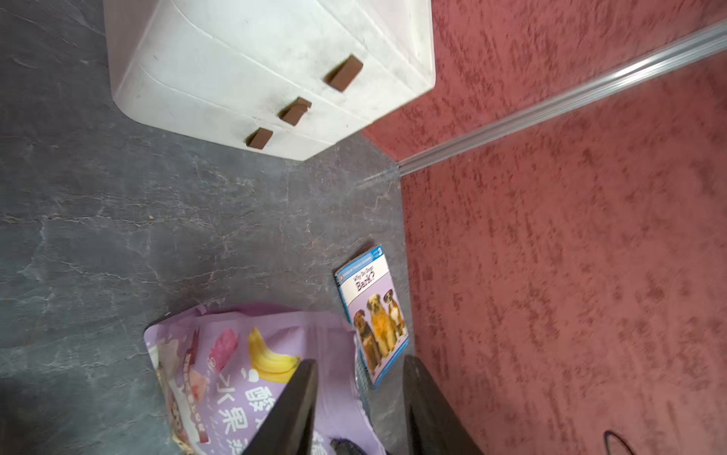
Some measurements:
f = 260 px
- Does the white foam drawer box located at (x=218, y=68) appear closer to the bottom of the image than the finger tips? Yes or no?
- no
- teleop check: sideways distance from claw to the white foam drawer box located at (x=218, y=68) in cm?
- left by 12.7 cm
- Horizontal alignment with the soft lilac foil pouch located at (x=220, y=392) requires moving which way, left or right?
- left
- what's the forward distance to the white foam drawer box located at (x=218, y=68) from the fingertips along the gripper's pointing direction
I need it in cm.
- 20.0 cm
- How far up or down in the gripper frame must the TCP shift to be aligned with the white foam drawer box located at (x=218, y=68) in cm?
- up by 10.2 cm
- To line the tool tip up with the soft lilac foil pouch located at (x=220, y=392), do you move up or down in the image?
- down
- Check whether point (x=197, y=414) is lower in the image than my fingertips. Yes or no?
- yes
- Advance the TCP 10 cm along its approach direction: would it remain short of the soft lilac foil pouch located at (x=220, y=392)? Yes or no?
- no
